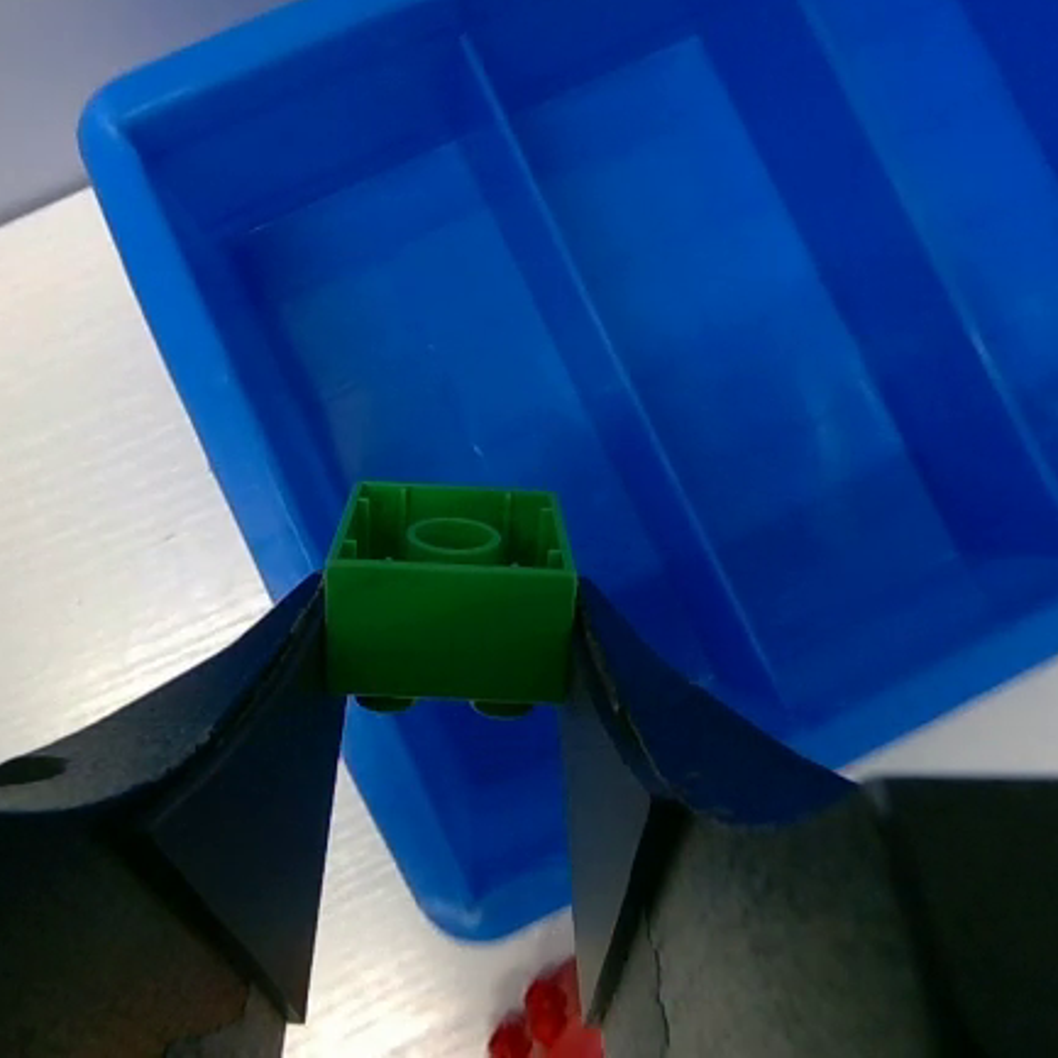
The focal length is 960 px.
Splitting the photo down the middle, which half would be safe to throw away if the part of the blue tray at (x=189, y=252) is needed, left or right? -> Right.
Mirror this picture across its vertical midline: is the blue tray at (x=189, y=252) now right or left of centre? -> Right.
